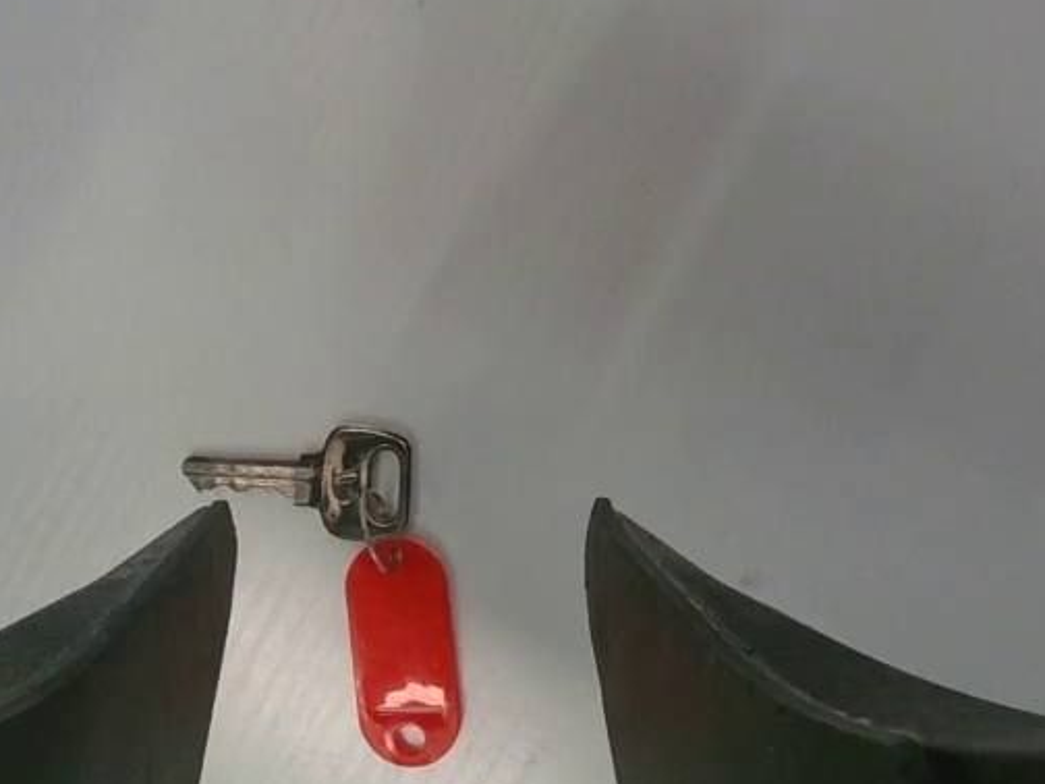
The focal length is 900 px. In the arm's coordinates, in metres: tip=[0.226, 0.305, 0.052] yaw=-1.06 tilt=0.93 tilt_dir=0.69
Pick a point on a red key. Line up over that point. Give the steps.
Red key: at (399, 598)
Where the gripper would land: (457, 513)
Error right in the picture ≈ -0.012 m
Error up in the picture ≈ -0.018 m
Picture right, in the arm's axes = (cos(yaw), sin(yaw)) = (cos(-1.06), sin(-1.06)) = (0.489, -0.872)
Picture up, in the arm's axes = (-sin(yaw), cos(yaw)) = (0.872, 0.489)
Move = error right × picture right + error up × picture up = -0.012 × (0.489, -0.872) + (-0.018) × (0.872, 0.489) = (-0.022, 0.002) m
New position = tip + move = (0.226, 0.305) + (-0.022, 0.002) = (0.204, 0.307) m
Length of the move = √((-0.022)² + 0.002²) = 0.022 m
Already lined up (within 0.02 m)? 0.022 ≥ 0.02, so no
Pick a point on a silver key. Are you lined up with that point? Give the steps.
Silver key: at (332, 482)
Where the gripper would land: (457, 513)
Error right in the picture ≈ -0.027 m
Error up in the picture ≈ 0.007 m
Picture right, in the arm's axes = (cos(yaw), sin(yaw)) = (cos(-1.06), sin(-1.06)) = (0.489, -0.872)
Picture up, in the arm's axes = (-sin(yaw), cos(yaw)) = (0.872, 0.489)
Move = error right × picture right + error up × picture up = -0.027 × (0.489, -0.872) + 0.007 × (0.872, 0.489) = (-0.007, 0.027) m
New position = tip + move = (0.226, 0.305) + (-0.007, 0.027) = (0.219, 0.332) m
Length of the move = √((-0.007)² + 0.027²) = 0.028 m
Lined up (within 0.02 m)? 0.028 ≥ 0.02, so no
